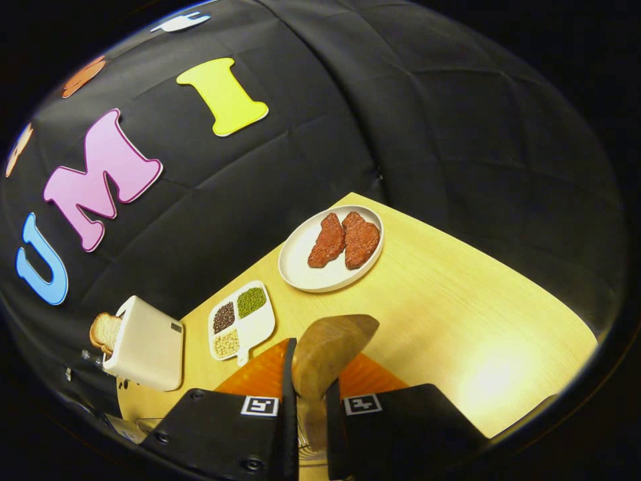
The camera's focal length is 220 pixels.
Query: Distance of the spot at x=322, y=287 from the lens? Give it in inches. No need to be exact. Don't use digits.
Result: twelve inches
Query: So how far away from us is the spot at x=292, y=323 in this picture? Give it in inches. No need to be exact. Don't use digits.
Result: twelve inches
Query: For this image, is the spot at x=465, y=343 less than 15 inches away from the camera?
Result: yes
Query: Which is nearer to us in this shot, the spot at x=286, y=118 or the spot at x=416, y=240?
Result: the spot at x=416, y=240
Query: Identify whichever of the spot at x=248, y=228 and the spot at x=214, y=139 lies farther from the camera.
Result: the spot at x=248, y=228
